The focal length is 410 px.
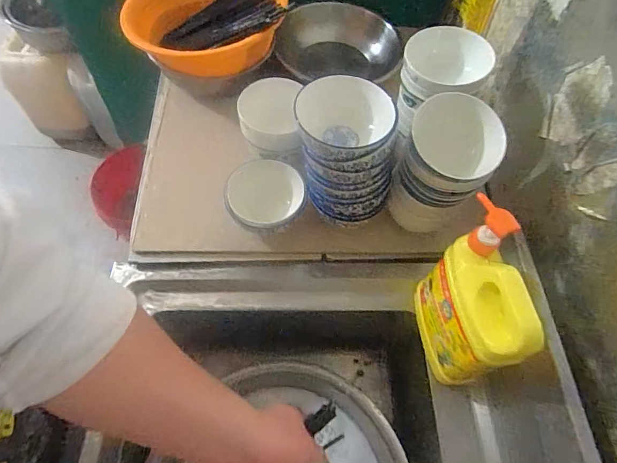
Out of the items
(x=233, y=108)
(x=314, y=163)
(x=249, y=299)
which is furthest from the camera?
(x=233, y=108)

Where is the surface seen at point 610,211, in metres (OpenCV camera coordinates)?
(0.339, -0.024, 0.449)

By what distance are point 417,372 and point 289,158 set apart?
0.46 metres

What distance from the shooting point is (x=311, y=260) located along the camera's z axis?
0.67 meters

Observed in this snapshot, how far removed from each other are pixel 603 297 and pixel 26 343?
560 mm

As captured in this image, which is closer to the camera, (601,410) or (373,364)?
(601,410)

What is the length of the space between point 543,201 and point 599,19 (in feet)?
0.80

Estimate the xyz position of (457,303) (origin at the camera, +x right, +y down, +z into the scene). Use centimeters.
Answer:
(17.9, 8.4, 49.3)

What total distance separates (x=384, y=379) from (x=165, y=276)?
1.478 ft

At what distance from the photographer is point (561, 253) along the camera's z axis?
21.33 inches

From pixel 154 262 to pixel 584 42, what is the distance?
668 millimetres

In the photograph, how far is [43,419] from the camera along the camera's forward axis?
20.35 inches

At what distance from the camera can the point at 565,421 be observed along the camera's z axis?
46.6 cm

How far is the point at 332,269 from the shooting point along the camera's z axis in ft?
2.18

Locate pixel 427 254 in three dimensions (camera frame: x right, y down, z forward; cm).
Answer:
(19.7, 3.7, 67.4)

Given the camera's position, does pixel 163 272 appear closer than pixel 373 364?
Yes

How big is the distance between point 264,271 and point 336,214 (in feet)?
0.50

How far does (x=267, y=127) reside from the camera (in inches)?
24.73

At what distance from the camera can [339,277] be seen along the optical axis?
2.175ft

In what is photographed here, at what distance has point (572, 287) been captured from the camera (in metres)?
0.52

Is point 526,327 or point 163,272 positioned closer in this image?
point 526,327

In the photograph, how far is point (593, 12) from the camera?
459mm

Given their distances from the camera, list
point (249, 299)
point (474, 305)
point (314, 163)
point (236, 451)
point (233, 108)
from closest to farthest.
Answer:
point (236, 451) → point (474, 305) → point (314, 163) → point (249, 299) → point (233, 108)
